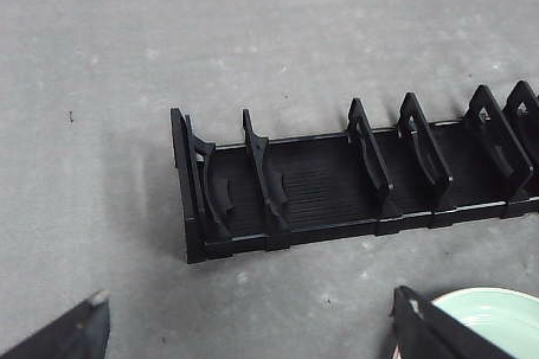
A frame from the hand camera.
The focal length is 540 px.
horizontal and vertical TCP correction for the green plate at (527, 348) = Right 0.234 meters, down 0.229 meters.
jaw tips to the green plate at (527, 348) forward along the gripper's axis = 0.277 meters.
